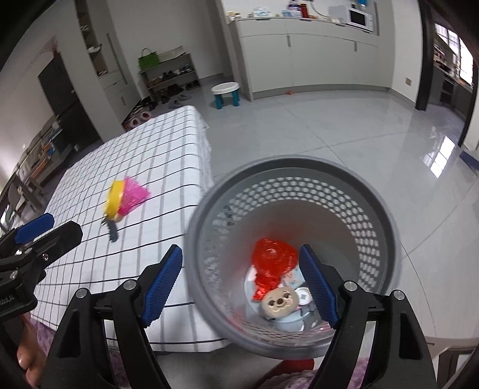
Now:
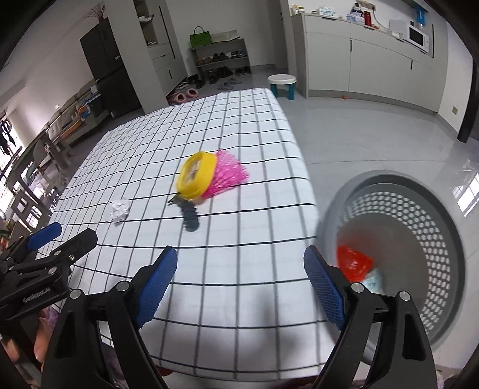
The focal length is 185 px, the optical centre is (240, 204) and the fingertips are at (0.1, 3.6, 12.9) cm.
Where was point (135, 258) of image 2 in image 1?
[83, 269]
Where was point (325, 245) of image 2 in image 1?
[189, 241]
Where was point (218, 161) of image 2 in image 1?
[127, 186]
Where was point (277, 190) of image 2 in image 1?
[169, 199]
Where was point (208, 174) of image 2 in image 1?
[117, 199]
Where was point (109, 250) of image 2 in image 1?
[69, 267]
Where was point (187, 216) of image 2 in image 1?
[111, 231]
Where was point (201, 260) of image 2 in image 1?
[118, 261]
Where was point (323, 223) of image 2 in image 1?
[190, 220]
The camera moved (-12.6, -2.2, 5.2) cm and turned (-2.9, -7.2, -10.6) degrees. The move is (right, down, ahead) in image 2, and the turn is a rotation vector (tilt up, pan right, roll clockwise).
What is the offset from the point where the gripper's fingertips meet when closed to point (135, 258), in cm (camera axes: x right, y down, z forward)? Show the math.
Same point in image 1: (83, 269)
Lens distortion: too large to triangulate
Depth by eye ≈ 21.9 cm
Right of the camera ≈ -14.6 cm
Down from the camera ≈ 7.6 cm
Offset = (right, down, depth) − fingertips = (-14.6, 7.6, 21.9) − (0.1, 3.6, 12.9) = (-14.7, 4.0, 9.0) cm
Between the fingers? no
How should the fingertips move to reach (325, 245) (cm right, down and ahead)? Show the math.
Same point in image 1: (189, 241)
Lens distortion: too large to triangulate
Depth by eye ≈ 16.5 cm
Right of the camera ≈ 8.4 cm
Down from the camera ≈ 4.1 cm
Offset = (right, down, depth) − fingertips = (8.4, 4.1, 16.5) − (0.1, 3.6, 12.9) = (8.3, 0.5, 3.6) cm
Between the fingers? no
